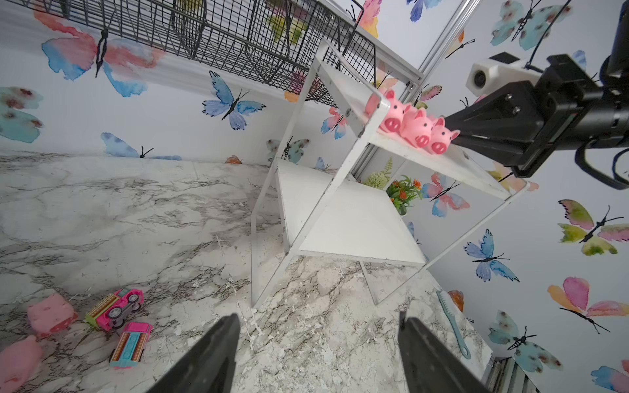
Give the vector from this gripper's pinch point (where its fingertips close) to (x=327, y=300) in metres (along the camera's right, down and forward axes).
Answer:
(0.021, 0.145, 0.363)

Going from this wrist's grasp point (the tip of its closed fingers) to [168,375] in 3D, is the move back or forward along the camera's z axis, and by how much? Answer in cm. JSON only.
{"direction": "back", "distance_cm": 3.4}

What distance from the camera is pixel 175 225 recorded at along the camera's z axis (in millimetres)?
409

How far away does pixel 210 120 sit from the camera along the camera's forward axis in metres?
0.500

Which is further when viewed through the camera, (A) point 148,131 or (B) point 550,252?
(B) point 550,252

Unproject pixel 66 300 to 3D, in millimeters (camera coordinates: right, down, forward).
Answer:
(-317, 118, 277)

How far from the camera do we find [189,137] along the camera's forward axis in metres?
0.500

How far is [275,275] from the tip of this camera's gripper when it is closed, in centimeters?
24.0

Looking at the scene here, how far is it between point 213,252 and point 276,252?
125 millimetres

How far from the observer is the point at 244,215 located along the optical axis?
503 mm

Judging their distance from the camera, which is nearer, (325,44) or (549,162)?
(325,44)

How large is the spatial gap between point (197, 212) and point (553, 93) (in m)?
0.526

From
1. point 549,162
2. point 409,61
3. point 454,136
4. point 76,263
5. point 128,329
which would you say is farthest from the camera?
point 409,61

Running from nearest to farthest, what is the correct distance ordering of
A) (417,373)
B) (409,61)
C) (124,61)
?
(417,373) < (124,61) < (409,61)

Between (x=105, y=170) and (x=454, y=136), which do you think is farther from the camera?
(x=105, y=170)

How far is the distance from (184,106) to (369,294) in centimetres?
56.1

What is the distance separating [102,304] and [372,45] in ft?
2.184

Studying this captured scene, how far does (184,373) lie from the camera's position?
6.4cm

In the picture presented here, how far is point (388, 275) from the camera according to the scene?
60.3 centimetres

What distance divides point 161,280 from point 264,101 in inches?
16.13

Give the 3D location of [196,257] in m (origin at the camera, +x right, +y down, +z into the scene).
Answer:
(-0.214, 0.095, 0.389)

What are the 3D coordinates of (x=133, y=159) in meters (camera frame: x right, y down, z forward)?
(-0.385, -0.079, 0.461)

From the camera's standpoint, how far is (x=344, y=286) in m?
0.506

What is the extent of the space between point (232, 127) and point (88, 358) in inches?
17.51

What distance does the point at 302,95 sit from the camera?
0.359m

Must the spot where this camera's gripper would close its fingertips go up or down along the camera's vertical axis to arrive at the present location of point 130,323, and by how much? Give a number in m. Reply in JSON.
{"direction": "down", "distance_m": 0.092}

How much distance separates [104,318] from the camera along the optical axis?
0.868 feet
